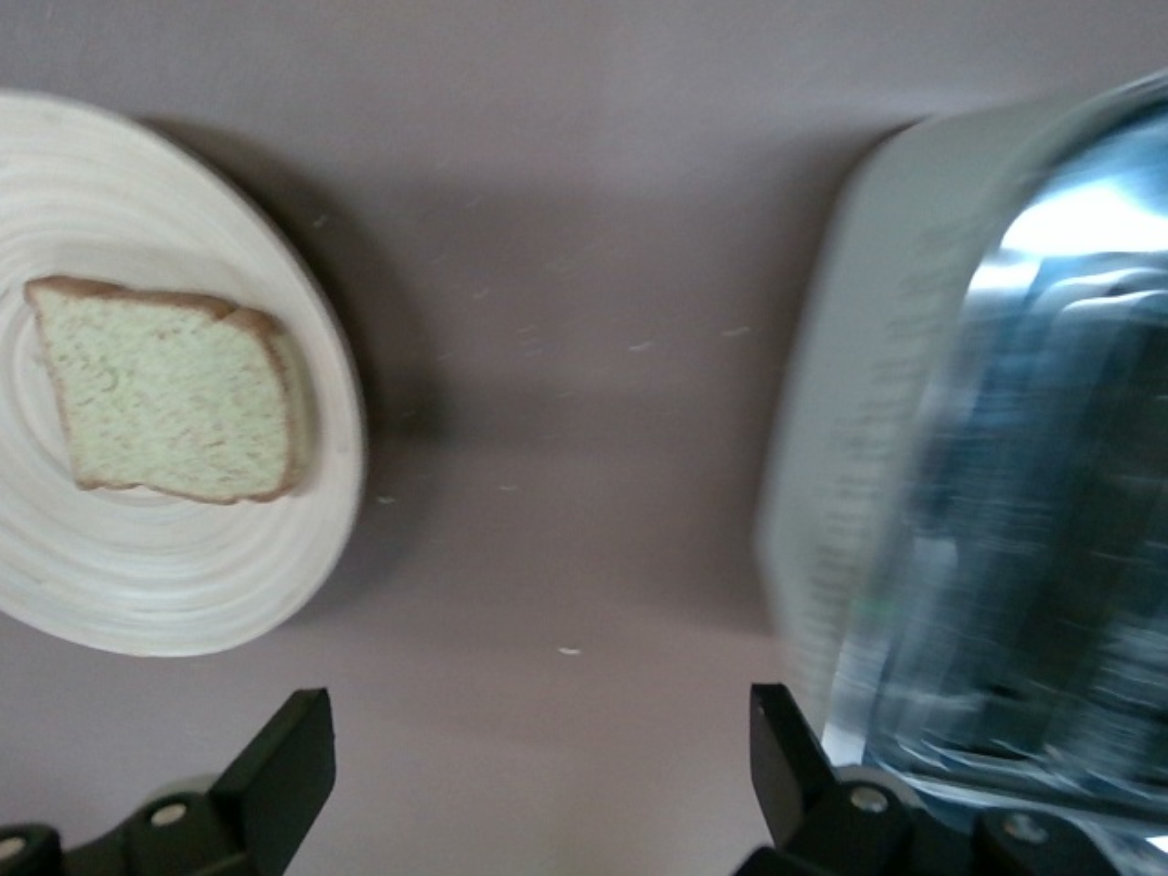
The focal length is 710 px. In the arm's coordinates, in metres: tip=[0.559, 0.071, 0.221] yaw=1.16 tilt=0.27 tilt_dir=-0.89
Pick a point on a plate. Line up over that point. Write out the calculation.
Plate: pixel (112, 570)
Where the gripper would land: (617, 405)
Gap right in the picture ≈ -0.305 m
Gap up in the picture ≈ -0.104 m
Picture right, in the arm's axes = (cos(yaw), sin(yaw)) = (cos(1.16), sin(1.16)) = (0.399, 0.917)
Picture up, in the arm's axes = (-sin(yaw), cos(yaw)) = (-0.917, 0.399)
Move = gap right × picture right + gap up × picture up = -0.305 × (0.399, 0.917) + (-0.104) × (-0.917, 0.399) = (-0.026, -0.321) m
Goal = tip + move = (0.559, 0.071) + (-0.026, -0.321) = (0.533, -0.250) m
Distance to move = √((-0.026)² + (-0.321)²) = 0.322 m
Lined up already (within 0.02 m)? 0.322 ≥ 0.02, so no
